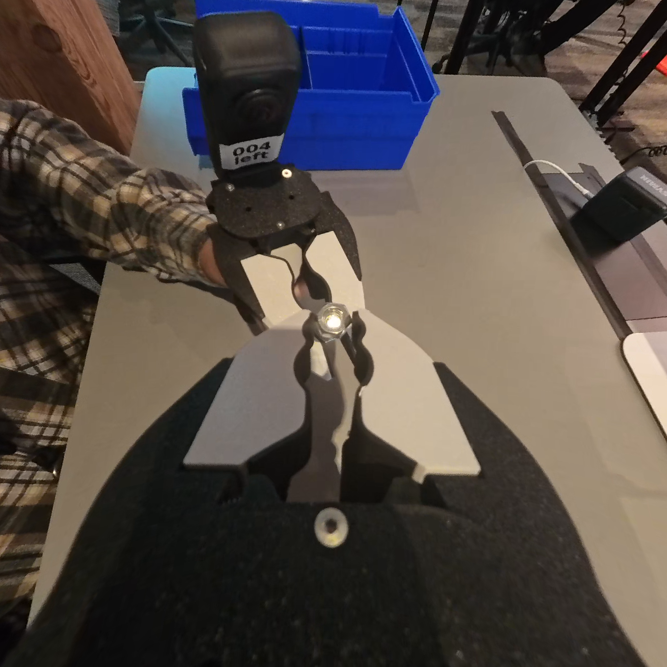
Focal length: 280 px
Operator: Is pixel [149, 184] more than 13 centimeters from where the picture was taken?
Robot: Yes.
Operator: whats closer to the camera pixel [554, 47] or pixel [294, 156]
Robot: pixel [294, 156]
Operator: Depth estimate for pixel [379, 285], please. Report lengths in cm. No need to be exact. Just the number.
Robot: 33
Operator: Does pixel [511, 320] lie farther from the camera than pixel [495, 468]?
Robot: Yes.
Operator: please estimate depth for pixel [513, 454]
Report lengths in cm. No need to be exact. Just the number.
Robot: 7
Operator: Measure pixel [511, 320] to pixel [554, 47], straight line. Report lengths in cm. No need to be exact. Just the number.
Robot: 253
